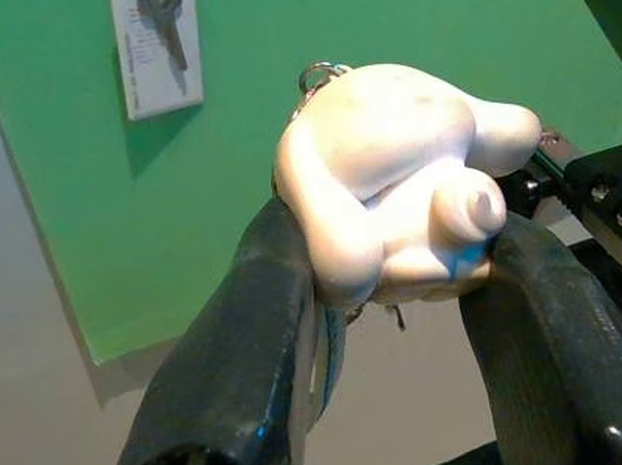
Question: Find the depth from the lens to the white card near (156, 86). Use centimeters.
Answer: Maybe 37.7 centimeters.

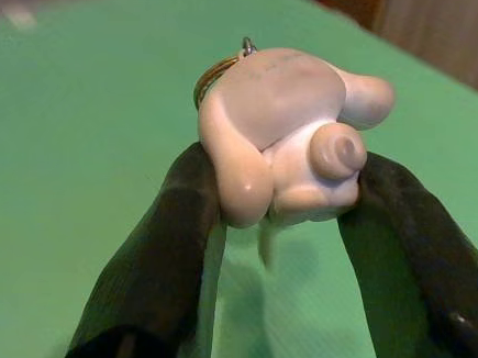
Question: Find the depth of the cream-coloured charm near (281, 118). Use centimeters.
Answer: Maybe 8.6 centimeters.

